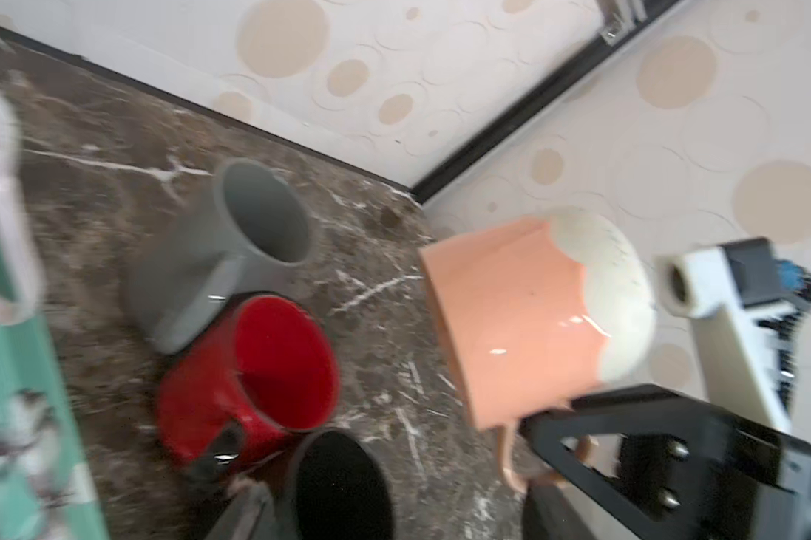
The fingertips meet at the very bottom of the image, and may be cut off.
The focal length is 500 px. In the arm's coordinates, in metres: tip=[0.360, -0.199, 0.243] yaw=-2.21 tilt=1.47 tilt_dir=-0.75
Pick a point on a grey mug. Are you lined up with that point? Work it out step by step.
Grey mug: pixel (222, 241)
Where the gripper would land if lowered straight down: below the image
Error right in the image ≈ -0.009 m
Error up in the image ≈ 0.191 m
Image right, in the arm's axes = (cos(yaw), sin(yaw)) = (cos(-2.21), sin(-2.21)) = (-0.597, -0.803)
Image up, in the arm's axes = (-sin(yaw), cos(yaw)) = (0.803, -0.597)
Move = error right × image right + error up × image up = -0.009 × (-0.597, -0.803) + 0.191 × (0.803, -0.597) = (0.159, -0.107) m
Target = tip + move = (0.360, -0.199) + (0.159, -0.107) = (0.519, -0.306) m
Length of the move = √(0.159² + (-0.107)²) = 0.192 m
Lined up (within 0.02 m)? 0.192 ≥ 0.02, so no
